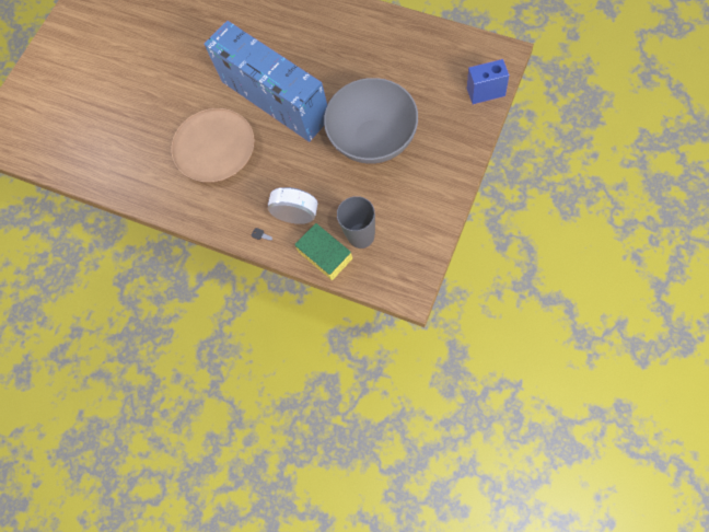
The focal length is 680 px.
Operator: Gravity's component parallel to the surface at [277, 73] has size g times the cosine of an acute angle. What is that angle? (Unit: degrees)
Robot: 90 deg
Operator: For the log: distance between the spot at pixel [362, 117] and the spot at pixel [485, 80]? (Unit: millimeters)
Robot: 242 millimetres
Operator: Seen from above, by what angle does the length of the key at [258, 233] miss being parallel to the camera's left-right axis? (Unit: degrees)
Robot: 26 deg
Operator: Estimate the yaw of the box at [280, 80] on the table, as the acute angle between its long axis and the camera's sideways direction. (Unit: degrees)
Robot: 39 deg
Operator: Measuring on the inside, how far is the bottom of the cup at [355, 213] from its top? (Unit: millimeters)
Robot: 95 millimetres
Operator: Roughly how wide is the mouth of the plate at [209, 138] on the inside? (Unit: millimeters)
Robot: 157 millimetres
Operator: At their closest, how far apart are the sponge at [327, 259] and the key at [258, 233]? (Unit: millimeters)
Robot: 54 millimetres
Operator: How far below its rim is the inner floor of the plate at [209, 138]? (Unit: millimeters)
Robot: 9 millimetres
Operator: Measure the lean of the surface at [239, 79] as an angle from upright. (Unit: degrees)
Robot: 0 deg
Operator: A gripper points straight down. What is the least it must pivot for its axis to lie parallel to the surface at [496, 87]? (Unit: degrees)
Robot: 0 deg
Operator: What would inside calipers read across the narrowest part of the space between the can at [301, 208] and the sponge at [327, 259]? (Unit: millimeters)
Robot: 10 millimetres
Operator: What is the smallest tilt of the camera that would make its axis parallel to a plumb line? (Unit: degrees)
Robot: 21 deg
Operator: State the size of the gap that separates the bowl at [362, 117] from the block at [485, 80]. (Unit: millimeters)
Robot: 116 millimetres
